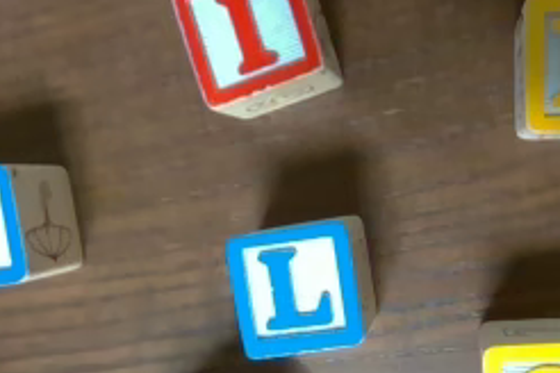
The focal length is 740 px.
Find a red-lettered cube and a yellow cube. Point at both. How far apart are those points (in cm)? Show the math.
Red-lettered cube: pixel (249, 17), depth: about 16.9 cm
Yellow cube: pixel (549, 358), depth: about 17.0 cm
Gap across the image: about 10.4 cm
Depth gap = 17.0 - 16.9 = 0.1 cm
Distance = sqrt(gap across the image^2 + depth gap^2) = sqrt(10.4^2 + 0.1^2) = 10.4 cm
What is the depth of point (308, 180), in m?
0.203
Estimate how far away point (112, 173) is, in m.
0.212
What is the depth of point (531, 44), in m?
0.160
